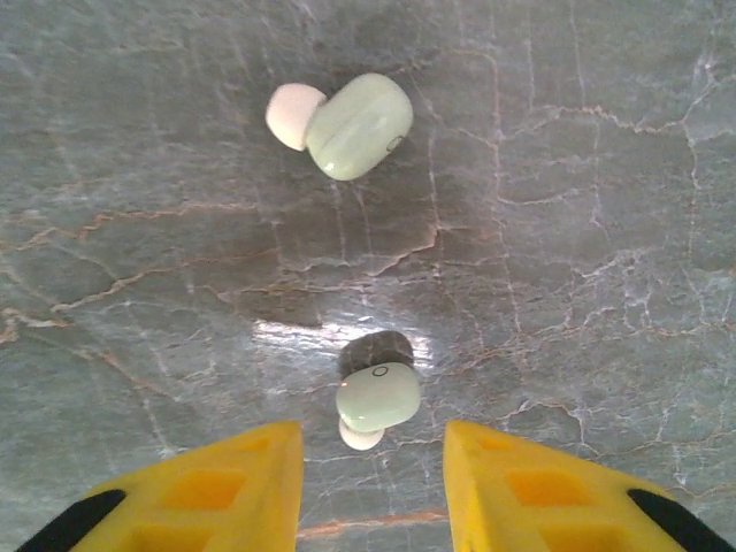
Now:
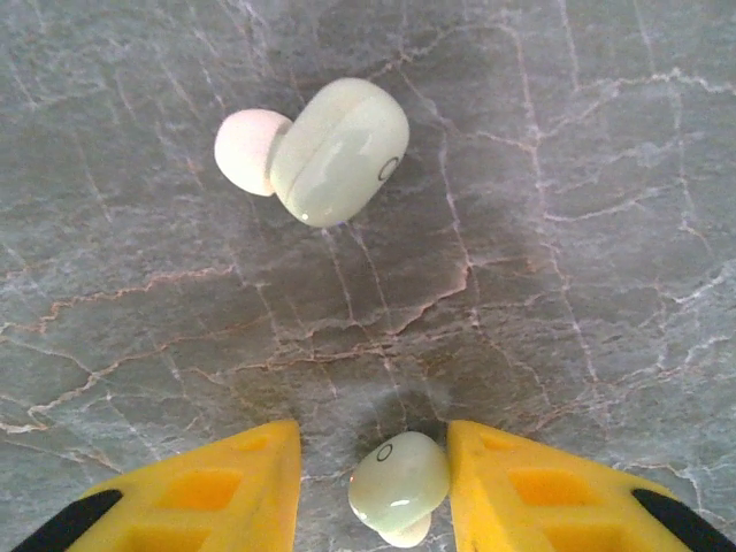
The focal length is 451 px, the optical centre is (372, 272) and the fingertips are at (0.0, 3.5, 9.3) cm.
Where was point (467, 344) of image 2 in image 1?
[428, 291]
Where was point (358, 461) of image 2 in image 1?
[330, 380]
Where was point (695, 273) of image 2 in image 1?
[597, 256]
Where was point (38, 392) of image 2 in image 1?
[65, 292]
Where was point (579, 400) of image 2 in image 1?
[505, 346]
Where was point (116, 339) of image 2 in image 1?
[145, 253]
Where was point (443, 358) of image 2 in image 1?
[408, 300]
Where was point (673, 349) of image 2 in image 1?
[576, 312]
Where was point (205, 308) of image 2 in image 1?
[226, 236]
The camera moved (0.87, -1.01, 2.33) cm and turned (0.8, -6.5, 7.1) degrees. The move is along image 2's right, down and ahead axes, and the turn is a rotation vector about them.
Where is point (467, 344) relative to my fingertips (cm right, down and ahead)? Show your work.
Same point in image 1: (428, 291)
Lens distortion: small
Corrected for the turn = (428, 291) rotated by (-0.8, 6.5, -7.1) degrees = (483, 287)
Shift in y = 287 - 344 = -57 px
Pixels from centre = 287 - 272 = 15 px
Depth = (focal length × move down - pixels from centre × move ahead) / shift = (451 × (-1.01) - 15 × 2.33) / (-57) = (-455.51 - 34.95) / (-57) = -490.46 / (-57) = 8.6 cm
Right of the camera = (x - centre x) × depth / focal length = (467 - 372) × 8.6 / 451 = 1.8 cm
Down from the camera = (y - centre y) × depth / focal length = (344 - 272) × 8.6 / 451 = 1.4 cm
Offset = (right, down, depth) - fingertips = (1.8, 1.4, 8.6) - (0.0, 3.5, 9.3) = (1.8, -2.1, -0.7) cm
Between the fingers? no
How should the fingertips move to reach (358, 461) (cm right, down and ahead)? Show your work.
Same point in image 1: (330, 380)
Lens distortion: small
Corrected for the turn = (330, 380) rotated by (-0.8, 6.5, -7.1) degrees = (395, 388)
Shift in y = 388 - 461 = -73 px
Pixels from centre = 388 - 272 = 116 px
Depth = (focal length × move down - pixels from centre × move ahead) / shift = (451 × (-1.01) - 116 × 2.33) / (-73) = (-455.51 - 270.28) / (-73) = -725.79 / (-73) = 9.9 cm
Right of the camera = (x - centre x) × depth / focal length = (358 - 372) × 9.9 / 451 = -0.3 cm
Down from the camera = (y - centre y) × depth / focal length = (461 - 272) × 9.9 / 451 = 4.1 cm
Offset = (right, down, depth) - fingertips = (-0.3, 4.1, 9.9) - (0.0, 3.5, 9.3) = (-0.3, 0.6, 0.6) cm
Between the fingers? yes
